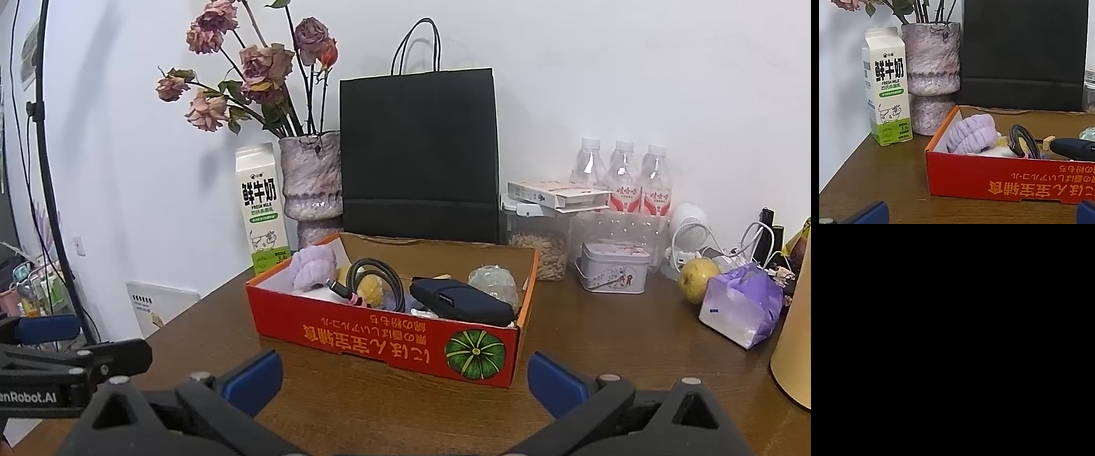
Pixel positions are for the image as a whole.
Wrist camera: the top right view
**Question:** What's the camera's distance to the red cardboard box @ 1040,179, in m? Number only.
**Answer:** 0.372

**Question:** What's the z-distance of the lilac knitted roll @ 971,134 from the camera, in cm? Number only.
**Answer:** 42.9

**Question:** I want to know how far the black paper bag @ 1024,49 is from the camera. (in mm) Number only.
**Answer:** 570

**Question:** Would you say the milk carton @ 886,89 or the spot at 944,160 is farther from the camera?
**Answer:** milk carton @ 886,89

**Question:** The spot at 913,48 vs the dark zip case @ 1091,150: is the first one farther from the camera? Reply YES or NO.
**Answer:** YES

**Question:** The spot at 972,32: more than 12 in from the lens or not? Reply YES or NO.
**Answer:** YES

